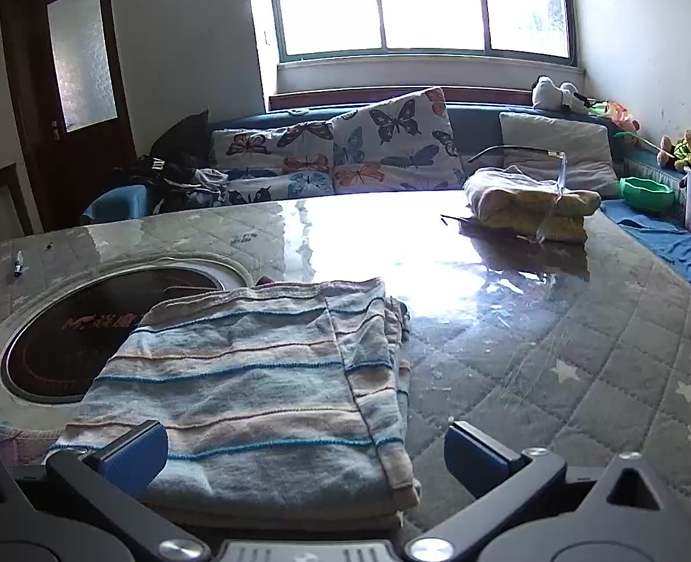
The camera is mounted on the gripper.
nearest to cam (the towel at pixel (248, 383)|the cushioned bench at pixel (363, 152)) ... The towel.
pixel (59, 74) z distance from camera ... 2.24 m.
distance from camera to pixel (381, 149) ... 1.95 m.
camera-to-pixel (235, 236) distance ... 0.55 m.
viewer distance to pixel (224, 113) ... 2.13 m.
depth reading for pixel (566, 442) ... 0.21 m.
